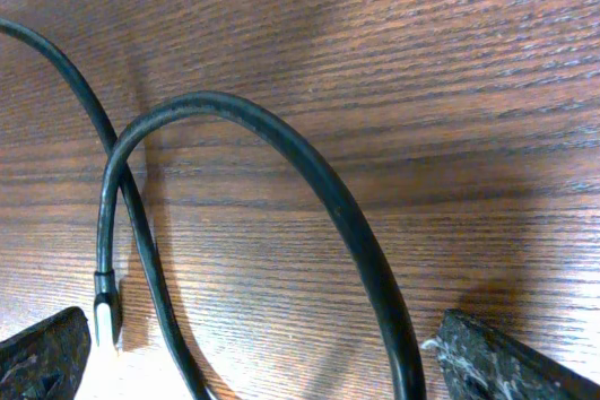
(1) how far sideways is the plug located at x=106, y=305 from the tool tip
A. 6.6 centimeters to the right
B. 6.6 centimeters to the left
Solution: B
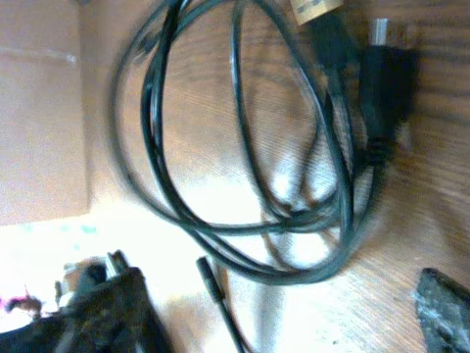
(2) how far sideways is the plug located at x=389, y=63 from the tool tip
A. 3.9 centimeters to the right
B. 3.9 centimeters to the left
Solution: A
